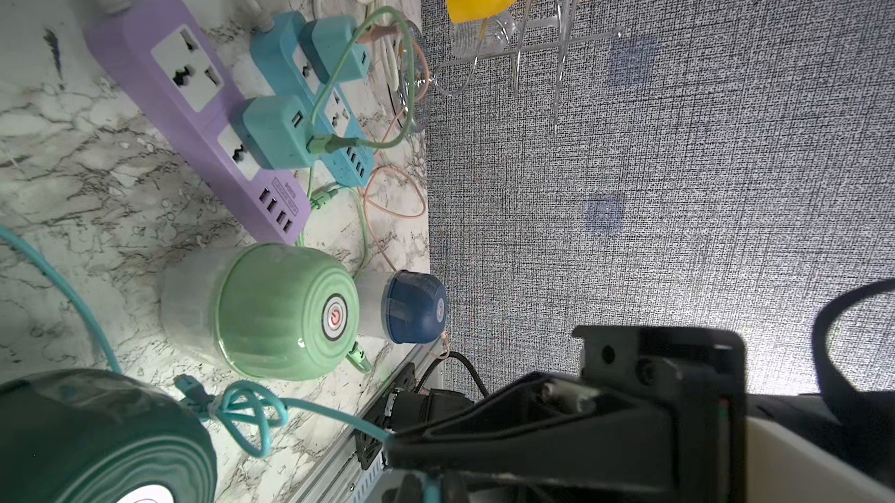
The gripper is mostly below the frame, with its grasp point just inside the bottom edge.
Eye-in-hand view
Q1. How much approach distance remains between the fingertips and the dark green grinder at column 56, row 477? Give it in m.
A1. Roughly 0.005 m.

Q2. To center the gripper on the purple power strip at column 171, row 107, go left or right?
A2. Left.

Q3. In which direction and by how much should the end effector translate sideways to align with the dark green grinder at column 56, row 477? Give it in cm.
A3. 10.8 cm to the left.

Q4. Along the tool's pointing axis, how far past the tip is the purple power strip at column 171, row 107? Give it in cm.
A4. Roughly 16.3 cm.

